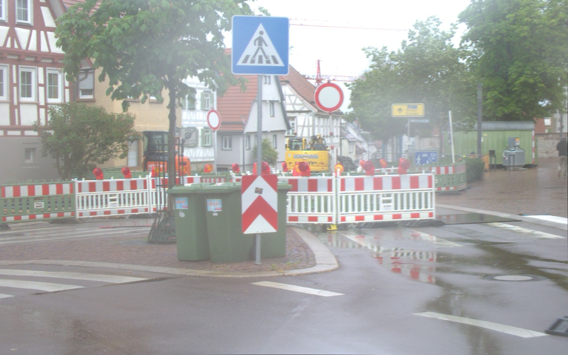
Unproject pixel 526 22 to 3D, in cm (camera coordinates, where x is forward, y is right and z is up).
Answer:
(6197, 1491, 918)

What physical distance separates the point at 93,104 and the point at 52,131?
2.08 meters

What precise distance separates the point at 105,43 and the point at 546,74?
150ft

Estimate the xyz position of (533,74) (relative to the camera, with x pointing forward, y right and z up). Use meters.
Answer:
(57.98, 14.36, 5.63)

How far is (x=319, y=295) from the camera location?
10.7 m

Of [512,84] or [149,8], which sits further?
[512,84]

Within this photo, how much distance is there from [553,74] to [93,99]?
3025 centimetres

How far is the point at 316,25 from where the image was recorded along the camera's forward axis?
12891mm

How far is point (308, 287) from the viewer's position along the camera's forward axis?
1300cm

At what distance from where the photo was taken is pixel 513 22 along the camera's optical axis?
58.4 m

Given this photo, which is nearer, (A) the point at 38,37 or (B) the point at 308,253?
(B) the point at 308,253

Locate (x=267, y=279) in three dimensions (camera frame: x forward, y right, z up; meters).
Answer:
(20.15, -0.29, -2.08)

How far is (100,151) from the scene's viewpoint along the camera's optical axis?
35256mm

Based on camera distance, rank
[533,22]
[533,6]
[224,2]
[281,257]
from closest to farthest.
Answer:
[224,2] → [281,257] → [533,22] → [533,6]

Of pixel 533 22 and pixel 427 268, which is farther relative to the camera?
pixel 533 22

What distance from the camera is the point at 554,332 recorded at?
8028mm

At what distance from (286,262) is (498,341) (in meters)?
12.3

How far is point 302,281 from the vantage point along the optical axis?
1269 centimetres

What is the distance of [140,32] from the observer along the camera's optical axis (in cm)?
1637

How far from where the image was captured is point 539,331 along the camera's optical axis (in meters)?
8.11

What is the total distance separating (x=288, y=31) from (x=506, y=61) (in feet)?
163

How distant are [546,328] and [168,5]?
10393 millimetres

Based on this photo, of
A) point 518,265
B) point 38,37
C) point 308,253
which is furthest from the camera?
point 38,37
